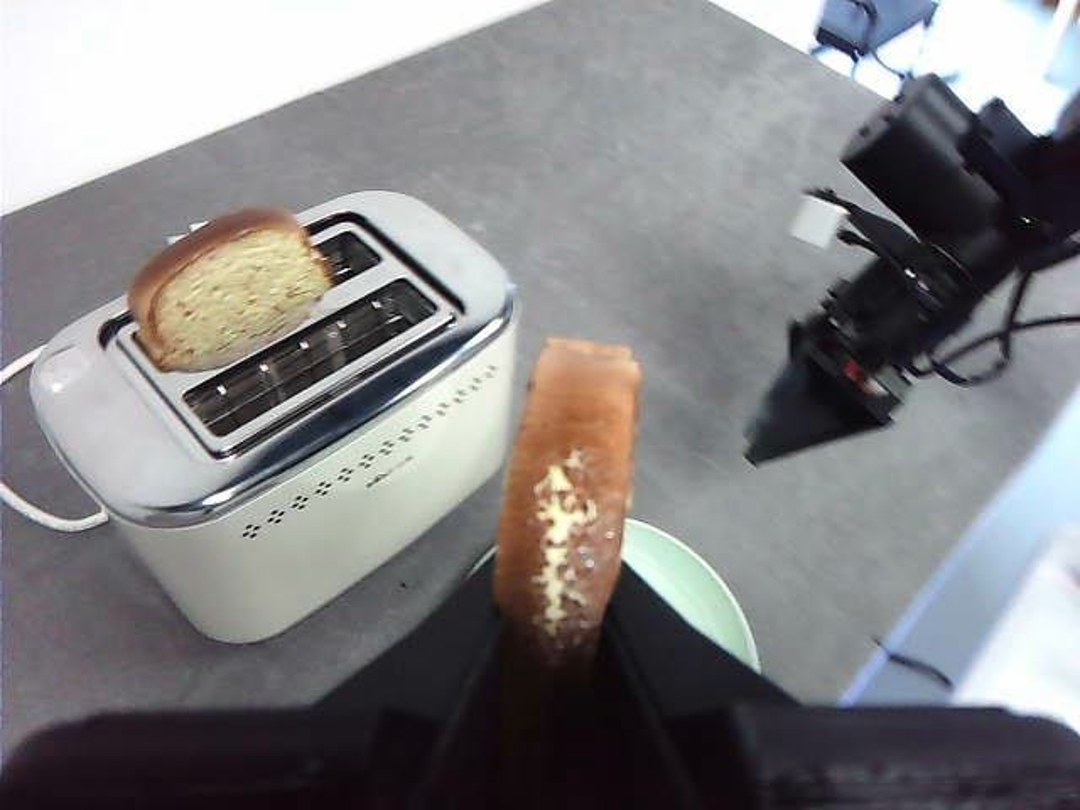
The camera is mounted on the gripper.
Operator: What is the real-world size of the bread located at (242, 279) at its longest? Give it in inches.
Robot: roughly 3.8in
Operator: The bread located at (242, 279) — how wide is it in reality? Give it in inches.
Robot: roughly 2.7in
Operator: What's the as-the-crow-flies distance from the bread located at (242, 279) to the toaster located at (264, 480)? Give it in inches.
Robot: roughly 4.2in
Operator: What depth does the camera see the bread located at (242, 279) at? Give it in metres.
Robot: roughly 0.399m
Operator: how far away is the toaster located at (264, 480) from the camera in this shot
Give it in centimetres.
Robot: roughly 37.3cm
